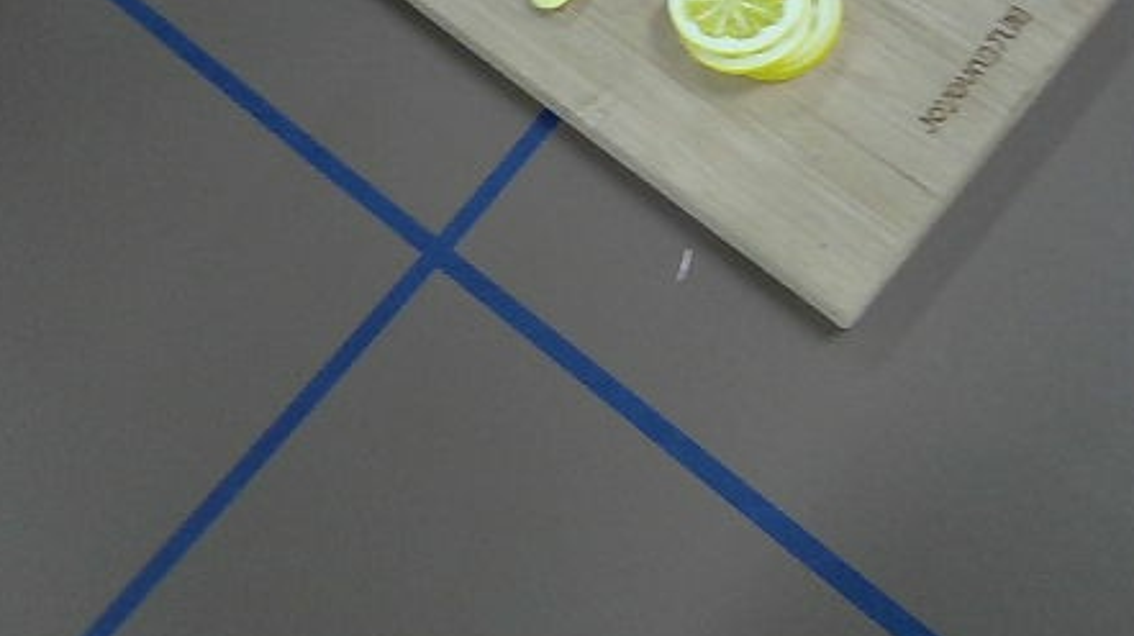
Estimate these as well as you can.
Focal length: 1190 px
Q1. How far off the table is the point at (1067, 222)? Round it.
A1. 0cm.

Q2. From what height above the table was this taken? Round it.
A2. 46cm.

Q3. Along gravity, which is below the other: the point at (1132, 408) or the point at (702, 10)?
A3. The point at (1132, 408).

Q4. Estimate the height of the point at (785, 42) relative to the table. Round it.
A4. 3cm.

